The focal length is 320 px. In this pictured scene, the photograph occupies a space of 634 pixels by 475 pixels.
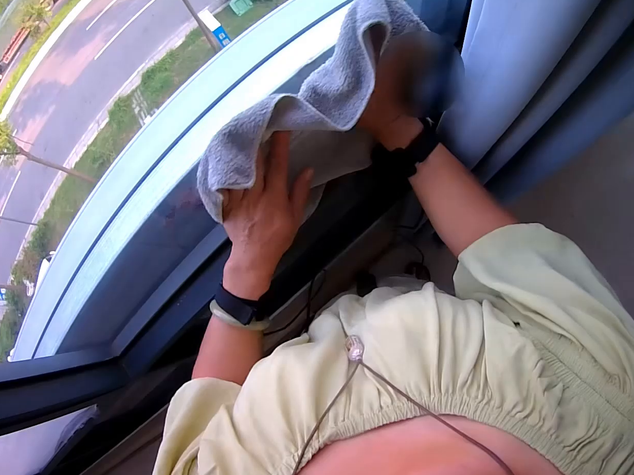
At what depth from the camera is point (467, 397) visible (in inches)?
6.12

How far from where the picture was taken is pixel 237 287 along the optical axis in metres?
0.346

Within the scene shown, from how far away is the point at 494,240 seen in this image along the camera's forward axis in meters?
0.274

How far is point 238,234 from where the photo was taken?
33.5 centimetres

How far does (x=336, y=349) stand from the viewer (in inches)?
10.16

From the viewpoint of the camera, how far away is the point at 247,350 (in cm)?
35.6

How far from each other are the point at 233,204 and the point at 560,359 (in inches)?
12.41

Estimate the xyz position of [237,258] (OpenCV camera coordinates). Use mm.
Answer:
(-88, 24, 342)

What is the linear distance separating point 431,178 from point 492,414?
267mm

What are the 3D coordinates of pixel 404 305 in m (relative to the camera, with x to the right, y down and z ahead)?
(0.066, 0.053, 0.234)

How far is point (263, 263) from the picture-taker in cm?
34.1

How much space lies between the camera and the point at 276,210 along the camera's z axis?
32.1cm

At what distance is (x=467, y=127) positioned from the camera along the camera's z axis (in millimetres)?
311

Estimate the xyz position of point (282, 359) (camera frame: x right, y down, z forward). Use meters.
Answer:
(-0.029, 0.098, 0.241)

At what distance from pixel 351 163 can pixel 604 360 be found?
1.167ft
